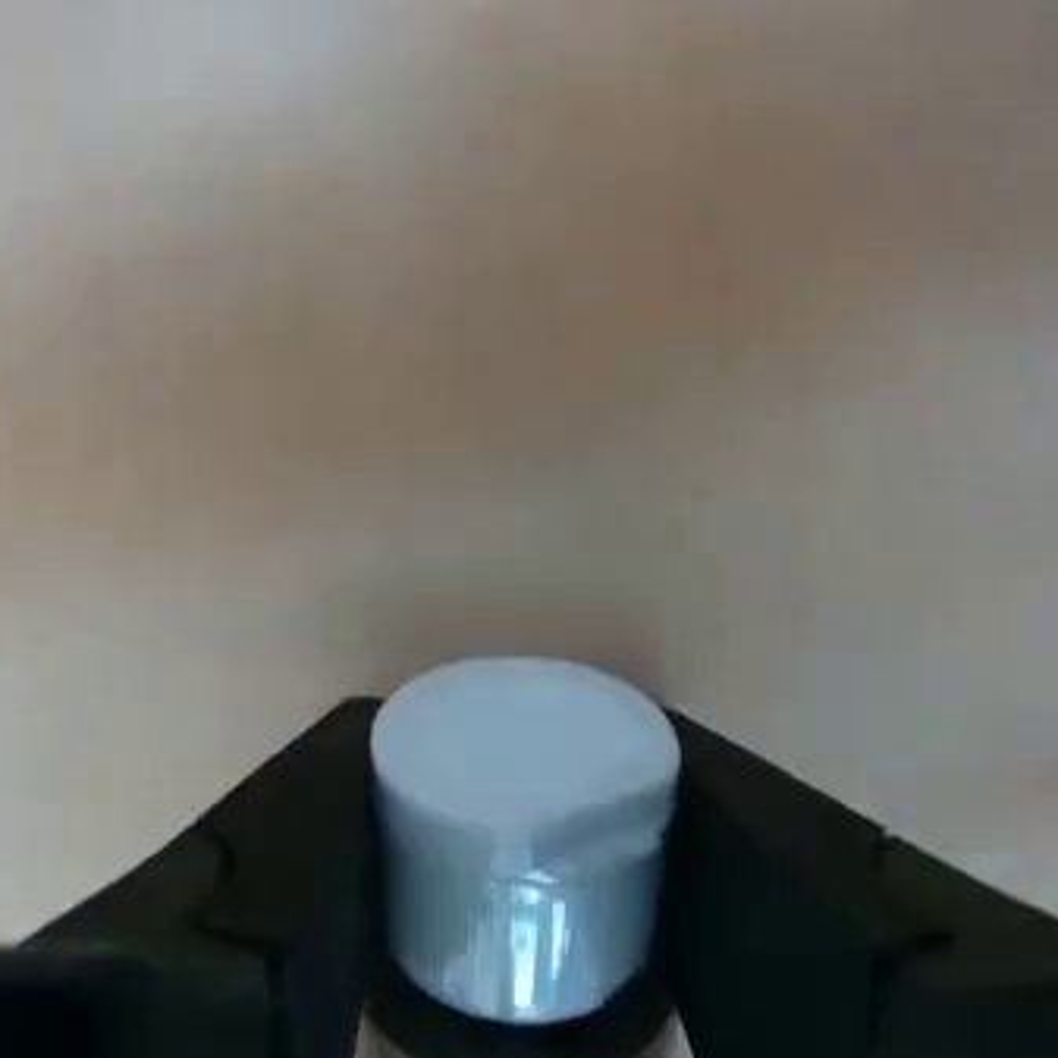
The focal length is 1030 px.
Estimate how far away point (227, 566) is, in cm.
11.1
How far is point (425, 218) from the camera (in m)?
0.095
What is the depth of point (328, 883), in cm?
7.4
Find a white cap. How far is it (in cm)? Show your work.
Position in the image: (522, 742)
Edge pixels: (525, 660), (525, 1021)
Size in pixels = 1021 - 660 = 361 px
Real size ~ 3.2 cm
Distance from the camera = focal length * real size / size in pixels = 1030 * 3.2 / 361 = 9.1 cm
